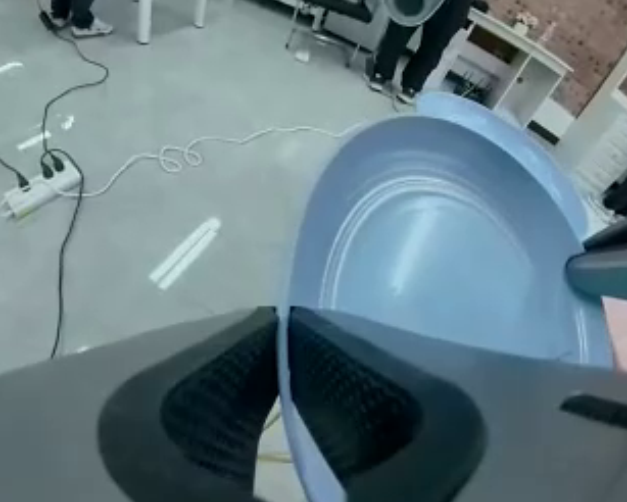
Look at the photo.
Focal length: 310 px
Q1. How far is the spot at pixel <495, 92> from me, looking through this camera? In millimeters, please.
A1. Approximately 2192 mm

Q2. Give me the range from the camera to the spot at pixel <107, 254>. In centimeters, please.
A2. Approximately 72.7 cm

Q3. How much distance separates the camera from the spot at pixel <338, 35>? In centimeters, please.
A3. Approximately 215.9 cm

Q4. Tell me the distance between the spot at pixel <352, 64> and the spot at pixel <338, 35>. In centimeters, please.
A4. Approximately 52.5 cm

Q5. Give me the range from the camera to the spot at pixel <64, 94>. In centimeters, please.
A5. Approximately 90.9 cm

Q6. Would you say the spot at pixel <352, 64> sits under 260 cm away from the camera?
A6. Yes

